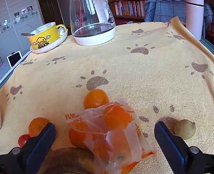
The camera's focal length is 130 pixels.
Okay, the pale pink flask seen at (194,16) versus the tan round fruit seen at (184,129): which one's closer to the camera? The tan round fruit
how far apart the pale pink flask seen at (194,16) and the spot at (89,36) ~13.9 in
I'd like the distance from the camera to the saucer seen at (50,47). ~17.2 in
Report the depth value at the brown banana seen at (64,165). ~4.7 in
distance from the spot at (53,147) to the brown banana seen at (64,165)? ~2.0 in
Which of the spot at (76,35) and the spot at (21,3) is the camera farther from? The spot at (21,3)
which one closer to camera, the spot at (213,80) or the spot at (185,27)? The spot at (213,80)
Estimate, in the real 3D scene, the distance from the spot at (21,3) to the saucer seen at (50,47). ~134.2 in
